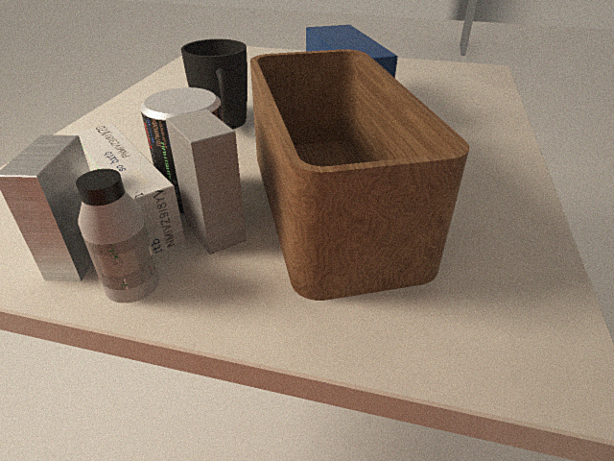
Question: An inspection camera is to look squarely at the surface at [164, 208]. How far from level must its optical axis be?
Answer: Around 0 degrees.

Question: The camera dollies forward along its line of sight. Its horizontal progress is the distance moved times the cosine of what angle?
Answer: Around 37 degrees.

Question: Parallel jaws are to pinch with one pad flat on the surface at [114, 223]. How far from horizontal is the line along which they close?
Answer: Around 25 degrees.

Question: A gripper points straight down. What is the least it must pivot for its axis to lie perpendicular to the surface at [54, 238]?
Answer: Around 90 degrees.

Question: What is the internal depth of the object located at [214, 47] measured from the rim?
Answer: Around 0.10 m.

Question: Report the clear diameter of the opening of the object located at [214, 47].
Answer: Around 0.08 m.

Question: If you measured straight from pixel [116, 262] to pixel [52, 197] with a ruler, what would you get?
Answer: Around 0.07 m.

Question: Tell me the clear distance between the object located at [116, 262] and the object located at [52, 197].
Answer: Around 0.02 m.

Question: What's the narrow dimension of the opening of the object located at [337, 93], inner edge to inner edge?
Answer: Around 0.12 m.

